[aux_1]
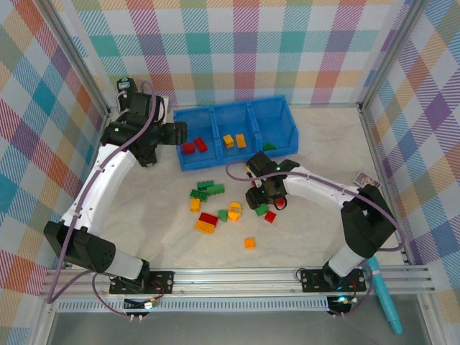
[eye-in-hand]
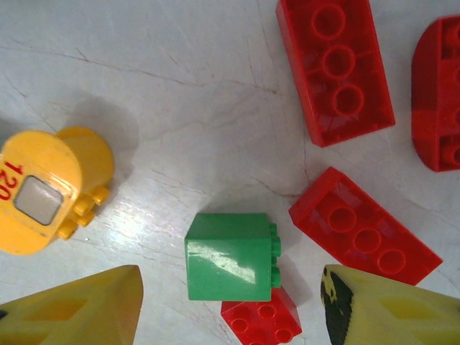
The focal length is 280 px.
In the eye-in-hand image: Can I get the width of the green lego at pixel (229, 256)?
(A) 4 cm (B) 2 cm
A

